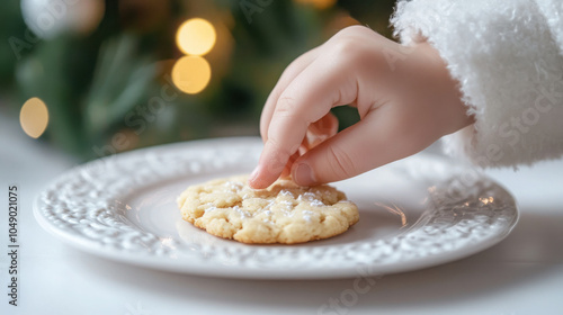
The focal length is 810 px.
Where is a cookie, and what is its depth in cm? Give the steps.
Position in the image: (268, 212)
Opposite edges: (178, 205), (358, 216)
Span in the image = √((358 - 178)² + (216 - 205)²) = 180 px
Actual span ≈ 7.5 cm
Distance from the camera = focal length × actual span / span in the image = 810 × 7.5 / 180 = 33.8 cm
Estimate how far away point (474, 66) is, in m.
0.33
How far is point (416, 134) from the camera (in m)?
0.34
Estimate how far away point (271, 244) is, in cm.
31.8
